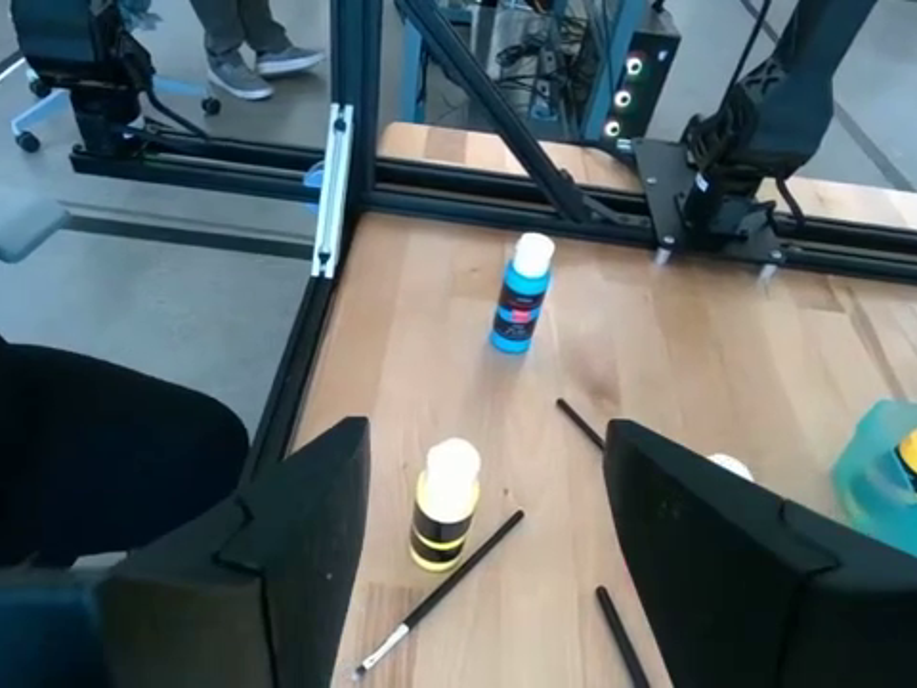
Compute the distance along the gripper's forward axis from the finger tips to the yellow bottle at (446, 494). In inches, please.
6.7 inches

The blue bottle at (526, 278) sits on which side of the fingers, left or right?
Right

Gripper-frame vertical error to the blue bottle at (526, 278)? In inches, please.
2.4 inches down

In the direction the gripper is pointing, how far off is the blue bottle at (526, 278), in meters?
0.344 meters

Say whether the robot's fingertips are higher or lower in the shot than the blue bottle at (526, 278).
Lower

